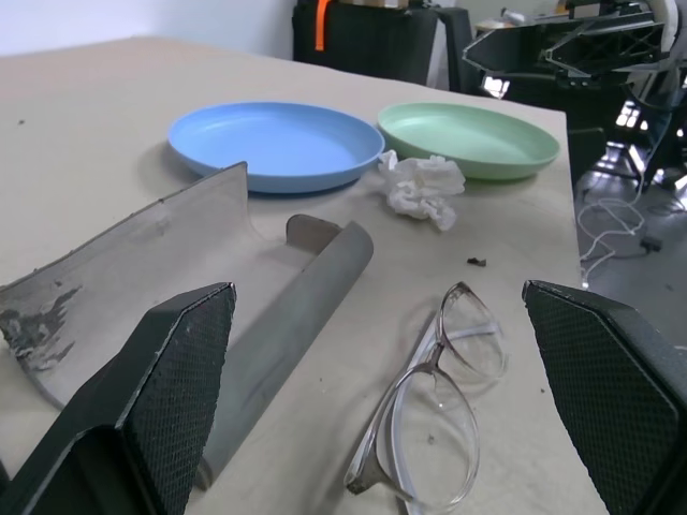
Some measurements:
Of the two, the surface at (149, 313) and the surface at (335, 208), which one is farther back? The surface at (335, 208).
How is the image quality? Fairly clear, slightly soft and grainy
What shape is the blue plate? It is round and shallow with a raised rim.
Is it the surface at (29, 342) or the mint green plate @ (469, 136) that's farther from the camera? The mint green plate @ (469, 136).
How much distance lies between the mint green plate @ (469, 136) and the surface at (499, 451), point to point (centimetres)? 40.2cm.
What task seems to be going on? Possibly picking up the glasses
